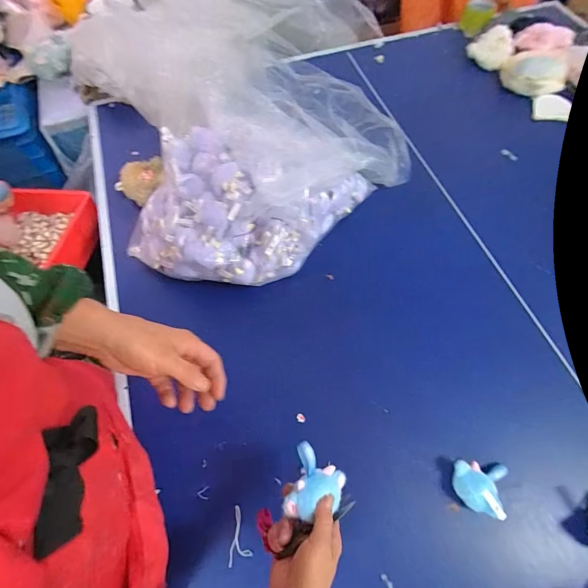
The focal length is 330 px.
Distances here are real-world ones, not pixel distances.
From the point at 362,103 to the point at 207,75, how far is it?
0.313 m

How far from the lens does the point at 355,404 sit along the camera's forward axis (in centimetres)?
55.9

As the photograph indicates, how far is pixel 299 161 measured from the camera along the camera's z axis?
1.958 ft

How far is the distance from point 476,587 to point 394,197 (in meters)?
0.668

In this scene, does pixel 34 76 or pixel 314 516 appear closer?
pixel 314 516

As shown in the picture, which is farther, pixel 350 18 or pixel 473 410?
pixel 350 18

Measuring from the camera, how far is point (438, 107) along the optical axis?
0.907 meters

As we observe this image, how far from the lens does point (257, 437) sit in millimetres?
547

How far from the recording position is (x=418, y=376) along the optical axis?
23.43 inches

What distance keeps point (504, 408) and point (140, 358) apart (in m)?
0.572

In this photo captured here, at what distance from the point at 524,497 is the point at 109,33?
1.126 meters

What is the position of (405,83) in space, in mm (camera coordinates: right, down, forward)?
(311, -587, 928)

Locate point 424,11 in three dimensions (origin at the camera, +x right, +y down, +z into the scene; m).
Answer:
(0.515, -1.112, 1.311)

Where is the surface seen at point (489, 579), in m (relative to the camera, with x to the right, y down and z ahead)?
(0.274, 0.400, 0.466)

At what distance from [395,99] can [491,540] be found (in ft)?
3.313

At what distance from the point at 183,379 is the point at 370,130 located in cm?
58.9

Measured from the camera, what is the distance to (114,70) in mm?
706

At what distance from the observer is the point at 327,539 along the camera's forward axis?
0.346 metres

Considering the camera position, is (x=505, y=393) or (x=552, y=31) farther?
(x=552, y=31)

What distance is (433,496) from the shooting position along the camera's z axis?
0.509m

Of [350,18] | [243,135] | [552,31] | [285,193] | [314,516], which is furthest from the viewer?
[350,18]

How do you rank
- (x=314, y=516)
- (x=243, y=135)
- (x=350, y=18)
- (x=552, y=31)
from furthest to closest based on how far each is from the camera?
(x=350, y=18) > (x=552, y=31) > (x=243, y=135) > (x=314, y=516)

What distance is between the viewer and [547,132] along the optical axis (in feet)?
2.572
